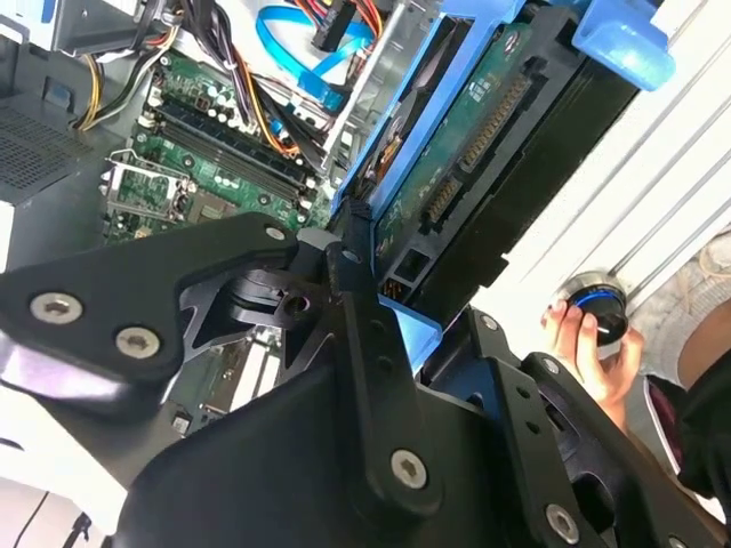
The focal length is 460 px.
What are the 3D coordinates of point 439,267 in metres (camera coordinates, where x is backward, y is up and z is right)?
(-0.122, 0.001, 0.020)

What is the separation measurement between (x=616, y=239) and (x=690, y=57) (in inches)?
6.66

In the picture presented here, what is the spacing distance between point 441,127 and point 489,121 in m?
0.025

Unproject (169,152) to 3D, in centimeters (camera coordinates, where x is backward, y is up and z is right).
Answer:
(-40.4, 10.7, -17.3)

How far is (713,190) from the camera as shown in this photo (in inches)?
16.86

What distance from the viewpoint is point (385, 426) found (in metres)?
0.067

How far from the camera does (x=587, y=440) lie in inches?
3.85

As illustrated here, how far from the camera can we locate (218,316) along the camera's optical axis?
10.5 centimetres

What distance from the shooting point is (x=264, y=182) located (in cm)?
40.4

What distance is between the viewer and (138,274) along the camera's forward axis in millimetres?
77

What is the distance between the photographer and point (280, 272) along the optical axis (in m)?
0.111

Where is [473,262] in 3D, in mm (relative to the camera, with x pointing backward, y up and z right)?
(-120, 3, 29)

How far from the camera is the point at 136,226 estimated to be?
444 millimetres

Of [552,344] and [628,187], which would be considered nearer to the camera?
[628,187]

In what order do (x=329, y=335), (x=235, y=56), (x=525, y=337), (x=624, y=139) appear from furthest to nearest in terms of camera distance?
(x=525, y=337) → (x=624, y=139) → (x=235, y=56) → (x=329, y=335)

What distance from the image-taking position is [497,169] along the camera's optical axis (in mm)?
110

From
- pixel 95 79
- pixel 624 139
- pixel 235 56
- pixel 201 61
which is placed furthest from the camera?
pixel 624 139

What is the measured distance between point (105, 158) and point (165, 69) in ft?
0.295

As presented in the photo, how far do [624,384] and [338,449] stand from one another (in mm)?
525

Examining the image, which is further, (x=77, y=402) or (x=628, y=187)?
(x=628, y=187)

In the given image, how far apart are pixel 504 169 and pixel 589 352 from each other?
40.4 cm

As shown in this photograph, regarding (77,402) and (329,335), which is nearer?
(77,402)

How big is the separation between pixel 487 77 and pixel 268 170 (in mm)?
301
